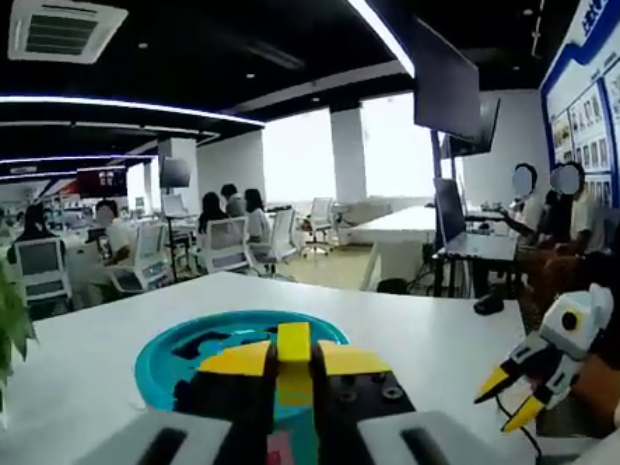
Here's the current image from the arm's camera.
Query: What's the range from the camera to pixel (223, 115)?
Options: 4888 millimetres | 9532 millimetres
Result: 4888 millimetres
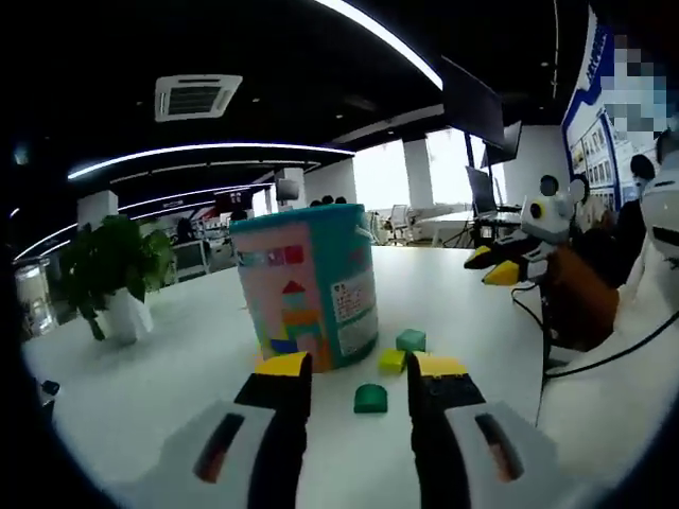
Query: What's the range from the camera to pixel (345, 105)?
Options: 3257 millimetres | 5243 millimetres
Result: 3257 millimetres
